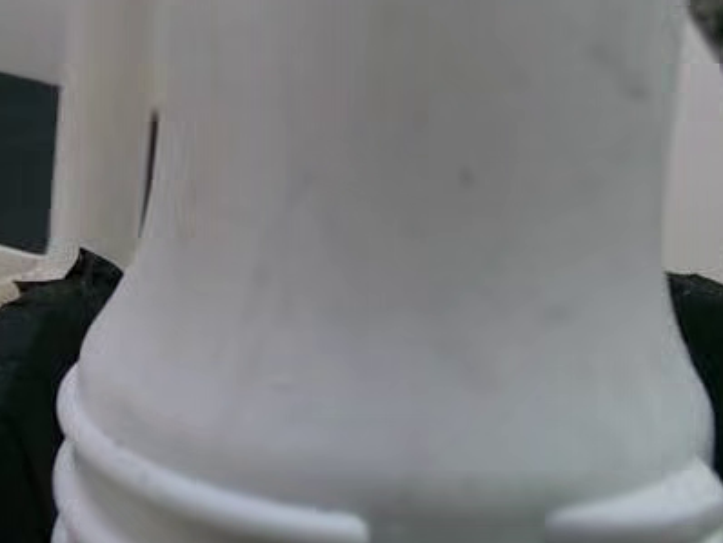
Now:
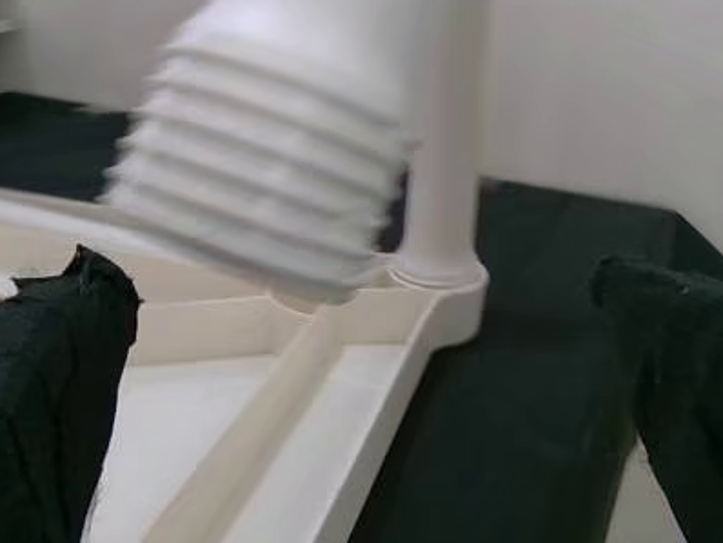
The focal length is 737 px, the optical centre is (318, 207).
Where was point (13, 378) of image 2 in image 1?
on the gripper
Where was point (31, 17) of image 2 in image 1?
out of view
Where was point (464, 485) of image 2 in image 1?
hidden
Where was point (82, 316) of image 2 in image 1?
on the gripper
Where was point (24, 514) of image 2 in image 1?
on the gripper
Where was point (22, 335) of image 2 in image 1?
on the gripper
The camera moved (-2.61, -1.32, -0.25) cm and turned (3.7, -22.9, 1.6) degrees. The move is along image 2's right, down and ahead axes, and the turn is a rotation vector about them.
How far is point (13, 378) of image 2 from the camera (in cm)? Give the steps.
In image 1: it moves with the camera, so can't triangulate
Depth by eye ≈ 6.8 cm
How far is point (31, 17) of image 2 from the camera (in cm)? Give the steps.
In image 1: out of view, so can't triangulate
Depth by eye ≈ 86.5 cm
